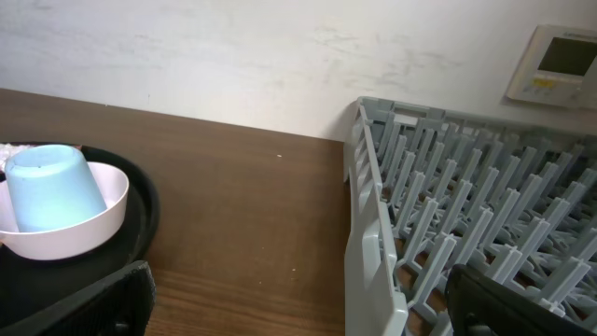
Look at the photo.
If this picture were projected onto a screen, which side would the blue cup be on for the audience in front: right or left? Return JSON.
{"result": "left"}
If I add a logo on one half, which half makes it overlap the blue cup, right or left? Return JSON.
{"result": "left"}
